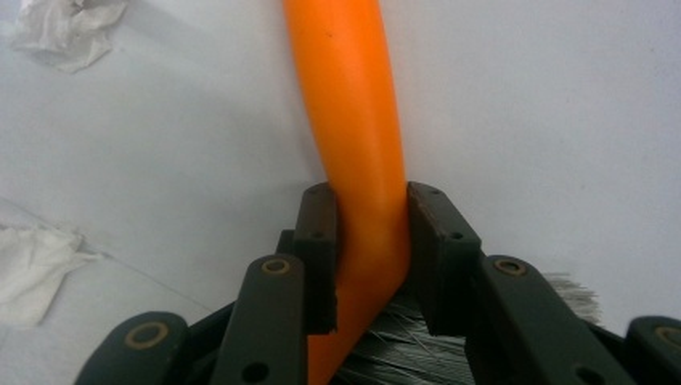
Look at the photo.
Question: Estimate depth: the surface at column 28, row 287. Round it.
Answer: 11 cm

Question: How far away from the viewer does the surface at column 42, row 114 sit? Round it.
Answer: 10 cm

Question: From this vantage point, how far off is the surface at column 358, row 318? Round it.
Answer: 9 cm

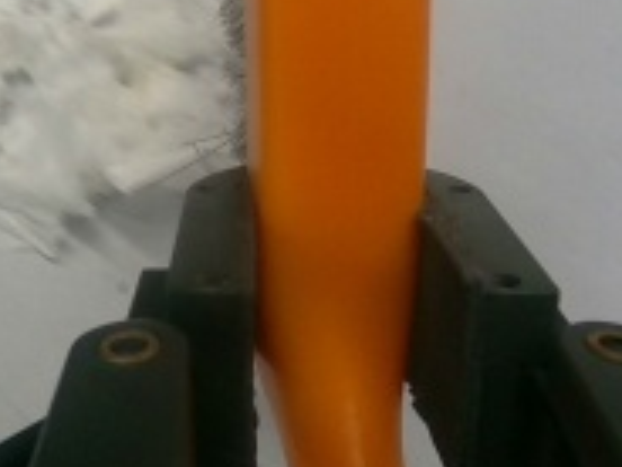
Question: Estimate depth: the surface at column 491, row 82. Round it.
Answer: 22 cm

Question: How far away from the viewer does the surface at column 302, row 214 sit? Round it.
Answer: 9 cm

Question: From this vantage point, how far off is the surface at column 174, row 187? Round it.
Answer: 22 cm

